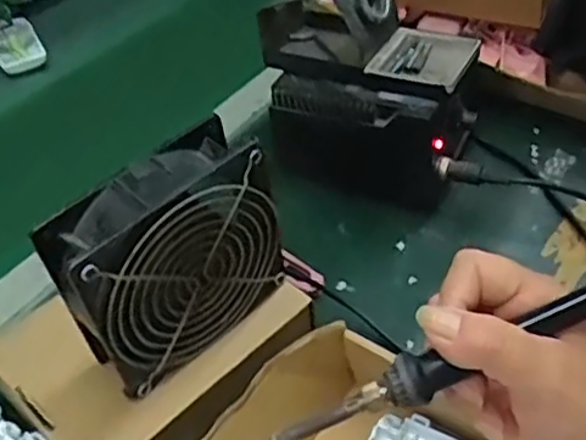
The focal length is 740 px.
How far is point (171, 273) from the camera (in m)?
0.391
